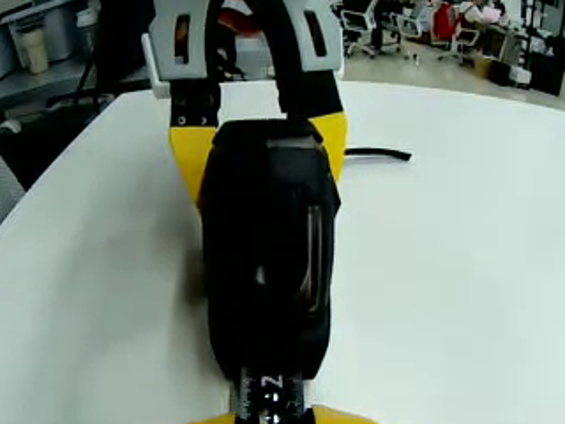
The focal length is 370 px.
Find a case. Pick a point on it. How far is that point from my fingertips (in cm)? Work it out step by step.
Where the fingertips would meet: pixel (290, 408), depth: about 12.5 cm
Case: pixel (265, 237), depth: about 11.3 cm
Forward = object depth - fingertip depth = 11.3 - 12.5 = -1.2 cm
Right of the fingertips: about -0.8 cm
Down from the fingertips: about -6.2 cm
Straight-line distance = sqrt(forward^2 + right^2 + down^2) = sqrt((-1.2)^2 + (-0.8)^2 + (-6.2)^2) = 6.4 cm
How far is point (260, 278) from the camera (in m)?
0.115
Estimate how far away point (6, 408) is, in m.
0.122
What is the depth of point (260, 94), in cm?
43.6
